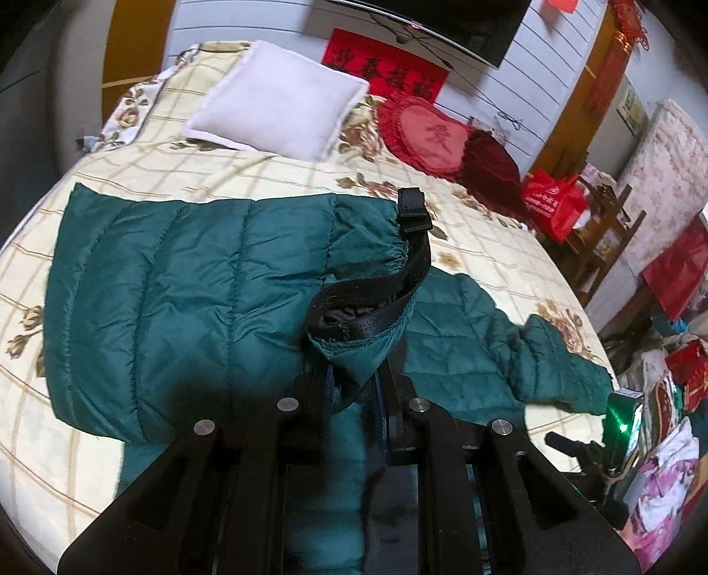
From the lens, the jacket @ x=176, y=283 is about 0.114 meters away.
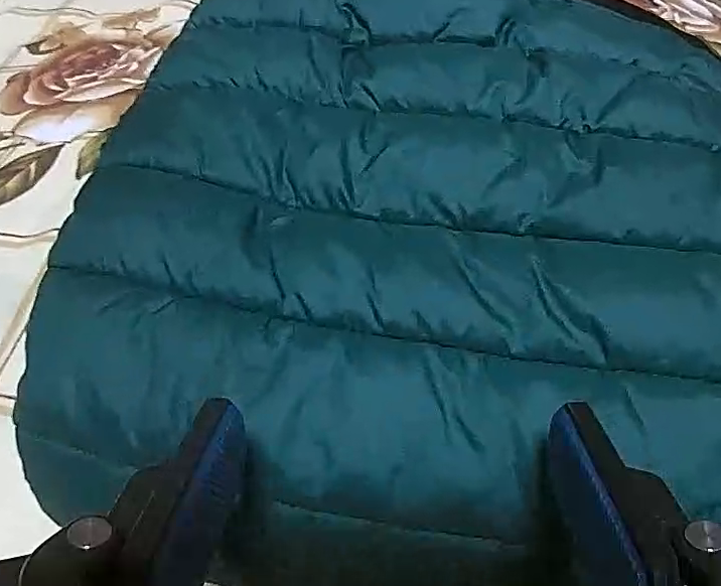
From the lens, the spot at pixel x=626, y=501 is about 0.079 meters away.
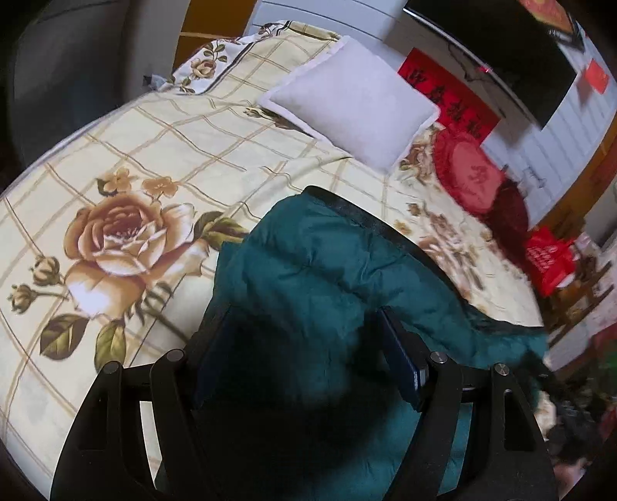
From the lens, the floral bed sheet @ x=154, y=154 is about 0.286 meters away.
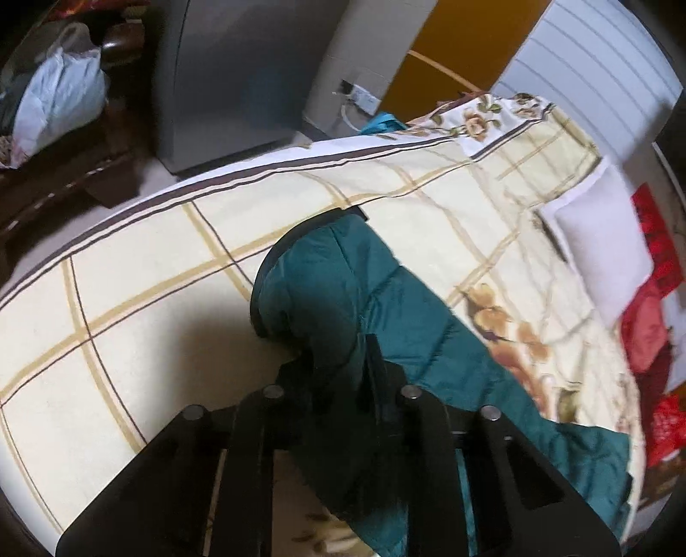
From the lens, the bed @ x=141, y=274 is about 0.118 meters away.
